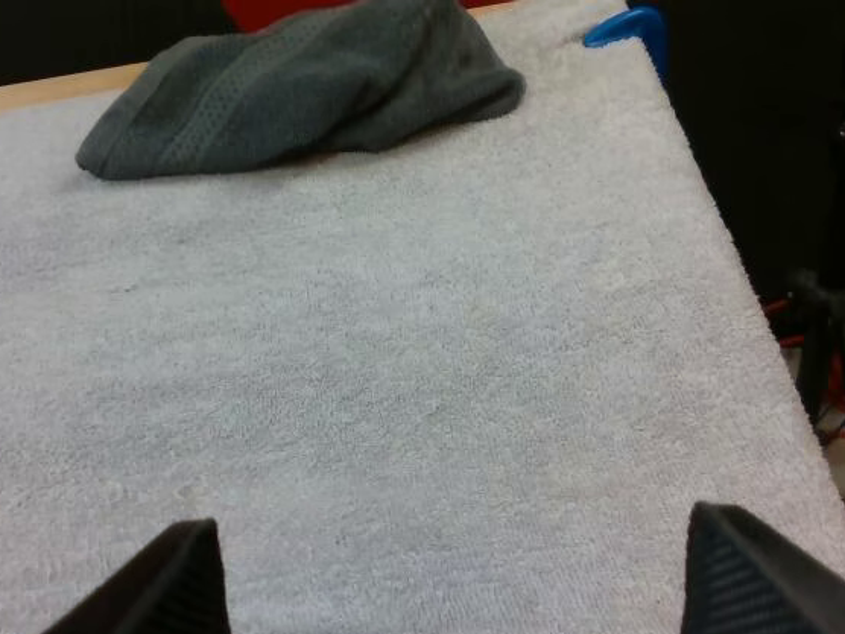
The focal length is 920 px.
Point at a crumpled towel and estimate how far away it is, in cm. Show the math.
Pixel: (303, 79)
Opposite edges: (88, 132), (495, 51)
Apparent span = √((495 - 88)² + (132 - 51)²) = 415 px
True span ≈ 26.4 cm
Depth = focal length · true span / apparent span = 920 · 26.4 / 415 = 58.5 cm
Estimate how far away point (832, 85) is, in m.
0.920
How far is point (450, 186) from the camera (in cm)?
54.0
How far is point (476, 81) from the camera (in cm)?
57.6
